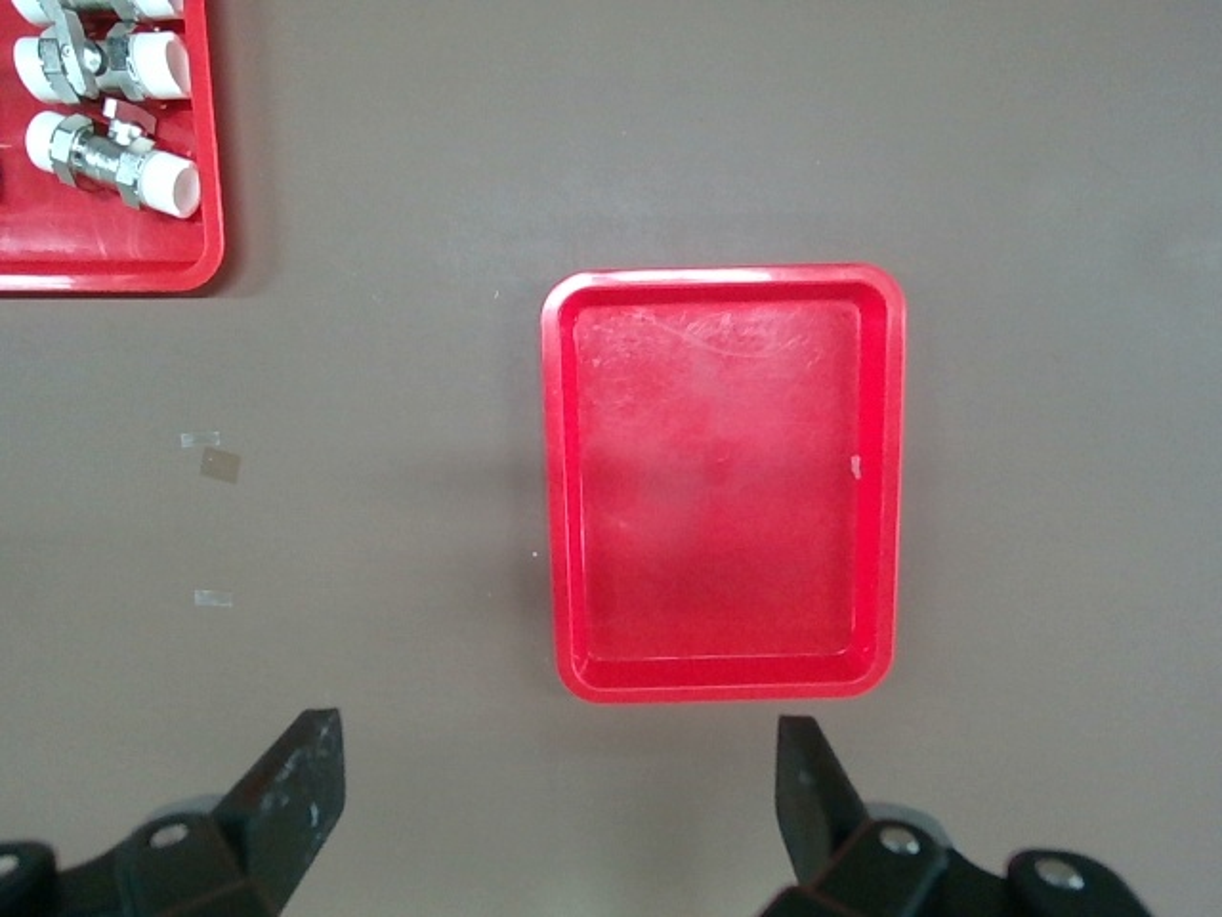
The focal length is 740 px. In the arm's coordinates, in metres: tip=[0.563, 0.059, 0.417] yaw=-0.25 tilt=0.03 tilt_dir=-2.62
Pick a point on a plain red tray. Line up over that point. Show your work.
Plain red tray: at (722, 409)
Going straight down, the gripper lands at: (606, 466)
Error right in the image: about 0.090 m
Error up in the image: about 0.044 m
Image right, in the arm's axes = (cos(yaw), sin(yaw)) = (cos(-0.25), sin(-0.25)) = (0.969, -0.247)
Image up, in the arm's axes = (-sin(yaw), cos(yaw)) = (0.247, 0.969)
Move = error right * image right + error up * image up = 0.090 * (0.969, -0.247) + 0.044 * (0.247, 0.969) = (0.098, 0.020) m
Goal = tip + move = (0.563, 0.059) + (0.098, 0.020) = (0.661, 0.079) m
Length of the move = sqrt(0.098^2 + 0.020^2) = 0.100 m
Lined up before the move (within 0.02 m)? 0.100 >= 0.02, so no
